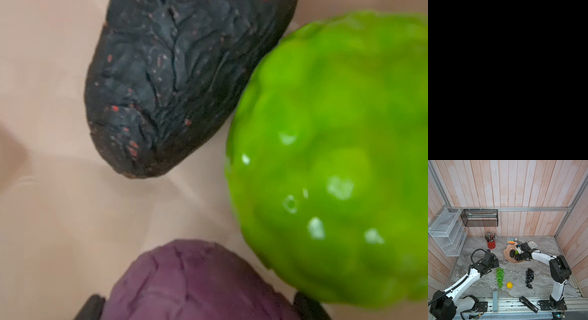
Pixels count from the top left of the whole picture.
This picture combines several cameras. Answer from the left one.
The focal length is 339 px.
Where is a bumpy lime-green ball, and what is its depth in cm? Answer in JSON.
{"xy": [379, 160], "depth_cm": 5.8}
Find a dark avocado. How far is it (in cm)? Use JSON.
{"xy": [193, 29], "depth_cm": 8.8}
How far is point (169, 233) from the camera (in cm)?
13.7
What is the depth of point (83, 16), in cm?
13.5
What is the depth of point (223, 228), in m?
0.136
